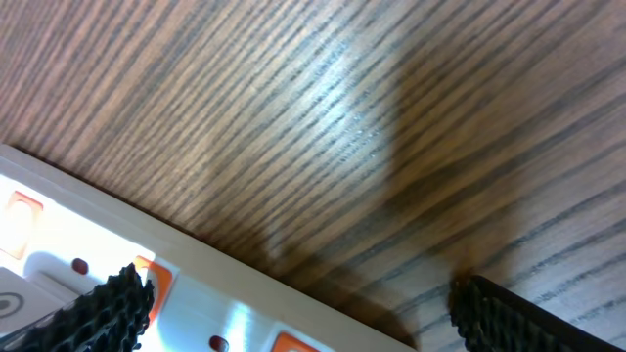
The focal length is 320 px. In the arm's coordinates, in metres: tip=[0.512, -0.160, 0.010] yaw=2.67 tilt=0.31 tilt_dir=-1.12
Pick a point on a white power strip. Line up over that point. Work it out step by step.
White power strip: at (70, 228)
Where the gripper would land: (320, 267)
Gap right in the image ≈ -0.084 m
Gap up in the image ≈ 0.013 m
Image right, in the arm's axes = (cos(yaw), sin(yaw)) = (cos(2.67), sin(2.67)) = (-0.891, 0.454)
Image up, in the arm's axes = (-sin(yaw), cos(yaw)) = (-0.454, -0.891)
Move = gap right × image right + gap up × image up = -0.084 × (-0.891, 0.454) + 0.013 × (-0.454, -0.891) = (0.069, -0.050) m
Target = tip + move = (0.512, -0.160) + (0.069, -0.050) = (0.581, -0.210) m
Distance to move = √(0.069² + (-0.050)²) = 0.085 m
Lined up before the move (within 0.02 m)? 0.085 ≥ 0.02, so no
